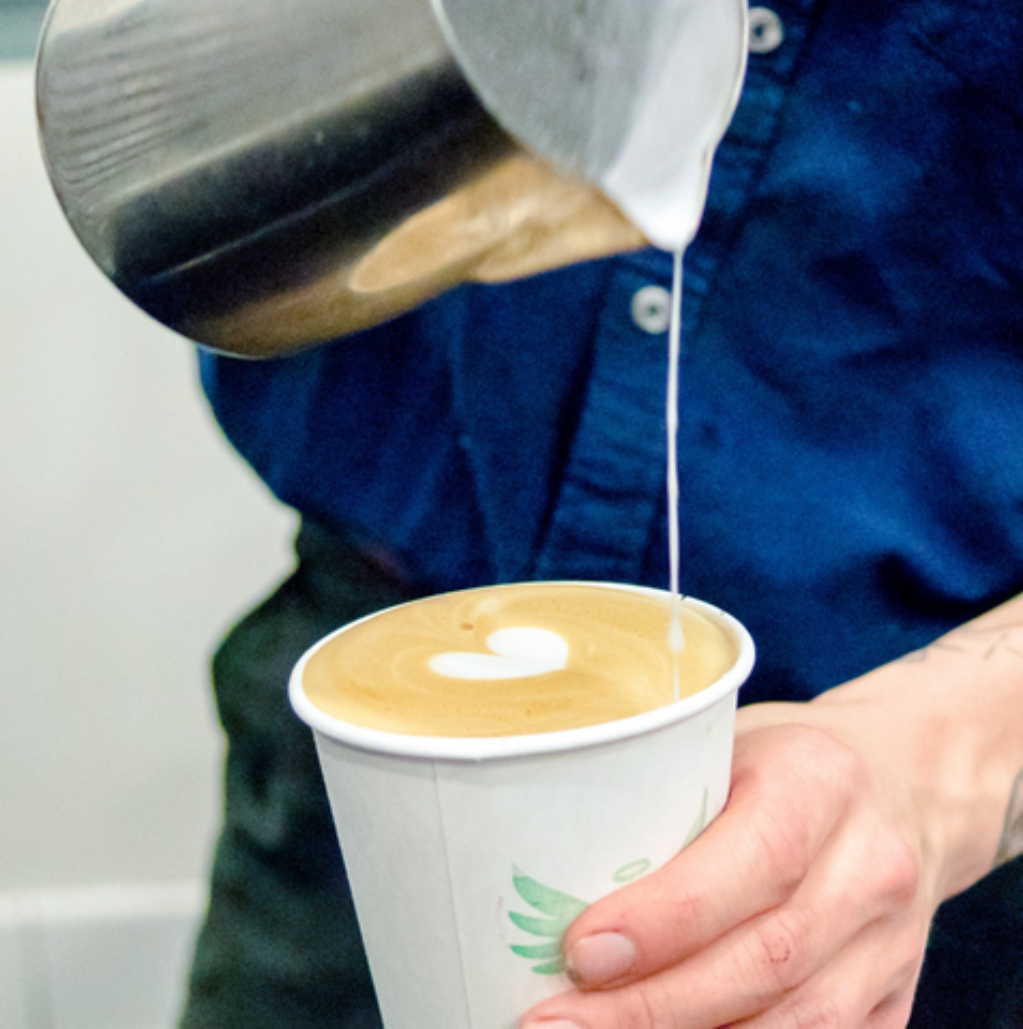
Input: I need the length of the paper cup rim. Report lengths in inches. Number only.
Output: 3.3
Input: Need depth of the paper cup rim from the camera. Report lengths in inches. Number only.
Output: 11.7
